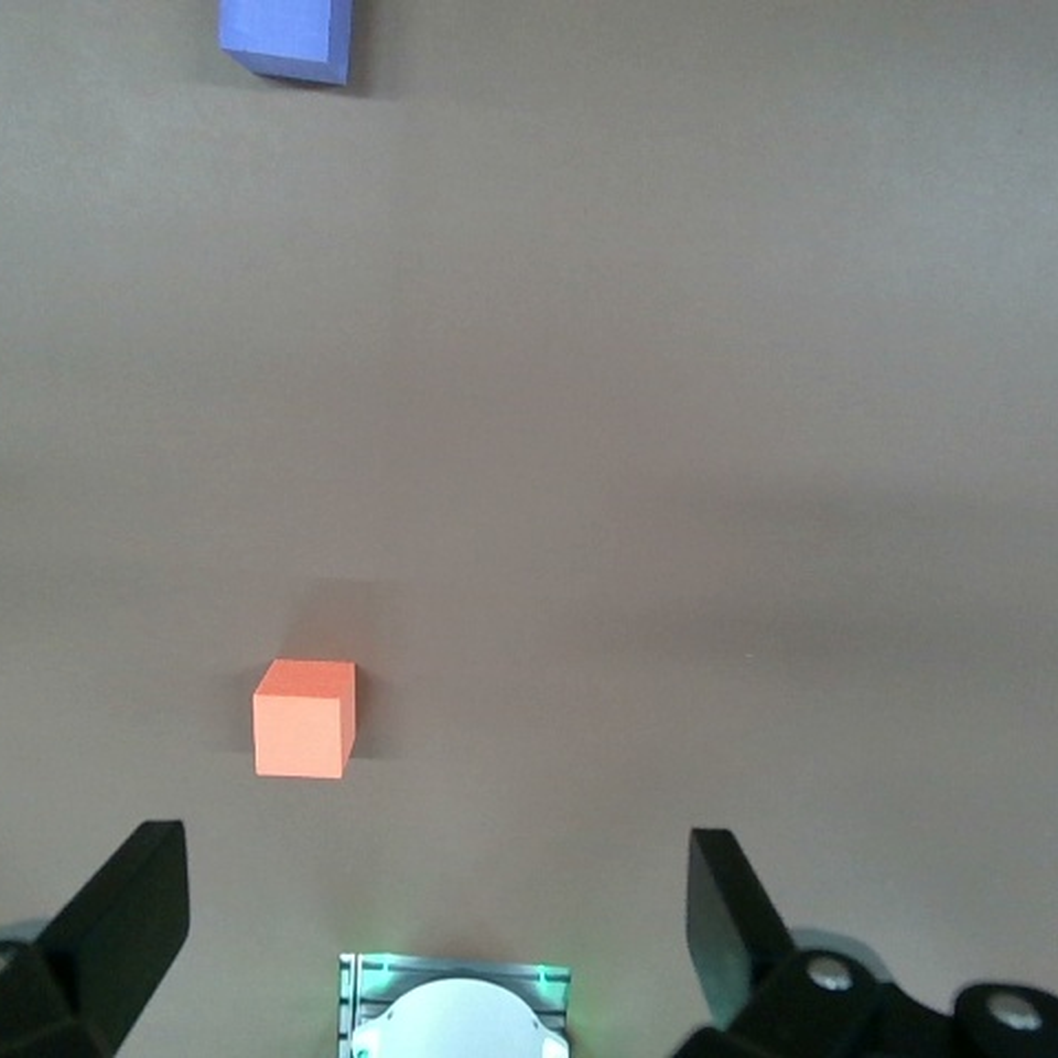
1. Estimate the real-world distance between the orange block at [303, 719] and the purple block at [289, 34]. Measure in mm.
Around 421 millimeters
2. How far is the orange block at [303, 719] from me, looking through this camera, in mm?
Around 588 millimeters
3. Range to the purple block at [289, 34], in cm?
Around 46.0 centimeters
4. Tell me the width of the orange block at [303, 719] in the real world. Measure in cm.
Around 7.2 centimeters
